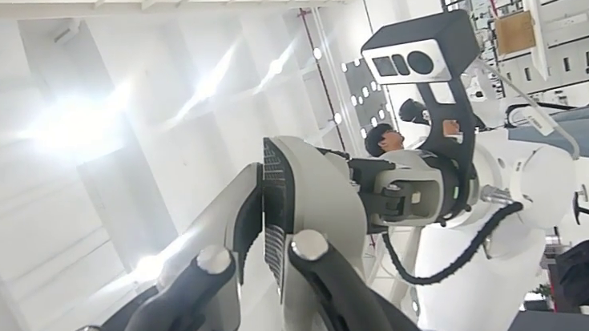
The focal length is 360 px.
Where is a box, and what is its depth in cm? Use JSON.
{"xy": [516, 35], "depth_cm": 234.8}
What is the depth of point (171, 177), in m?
5.119
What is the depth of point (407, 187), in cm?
23.1
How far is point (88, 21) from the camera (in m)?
4.716
